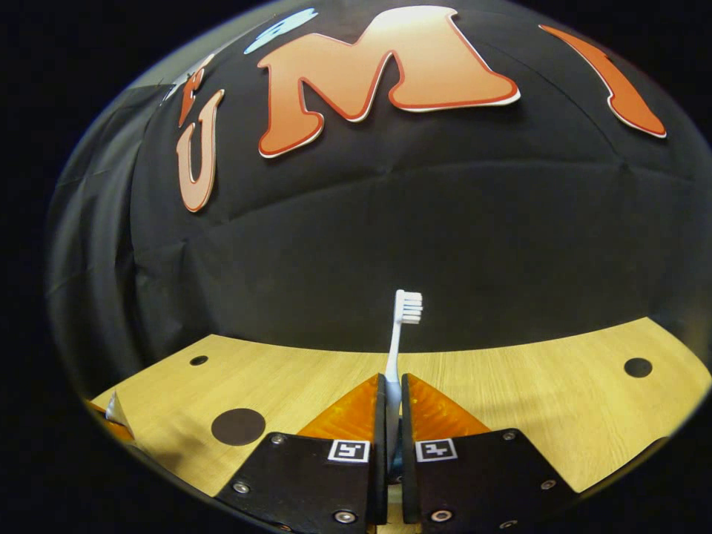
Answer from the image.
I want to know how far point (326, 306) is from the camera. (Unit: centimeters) Looks like 38.9 cm.
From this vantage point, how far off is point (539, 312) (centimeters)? It's roughly 25.7 cm from the lens.
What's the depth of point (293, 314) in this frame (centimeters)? That's 42.6 cm.
